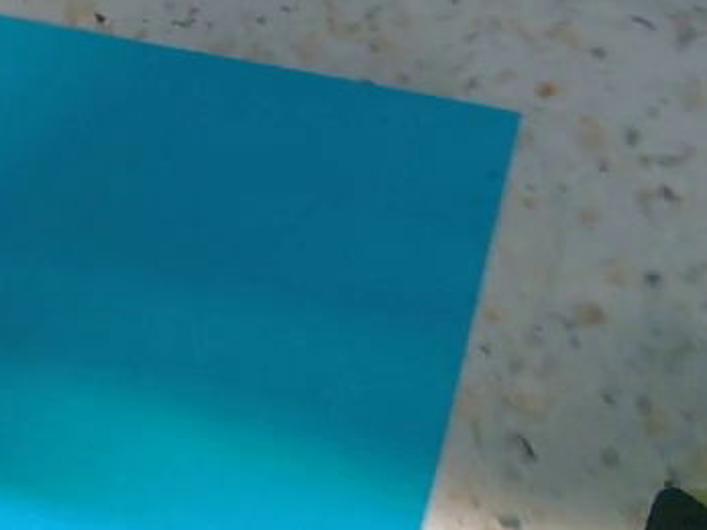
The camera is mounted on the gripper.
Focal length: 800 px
The surface at (x=579, y=182) sits 105 mm from the camera.
Looking through the camera, the surface at (x=602, y=378) is about 109 mm away.
The estimated depth of the surface at (x=106, y=174) from the camera is 104 mm.
Relative to the camera, the surface at (x=60, y=200) sits at a depth of 104 mm.
The surface at (x=559, y=249) appears at a camera distance of 106 mm.
The 3D distance between the surface at (x=106, y=174) and the surface at (x=449, y=227) comes to 46 mm.
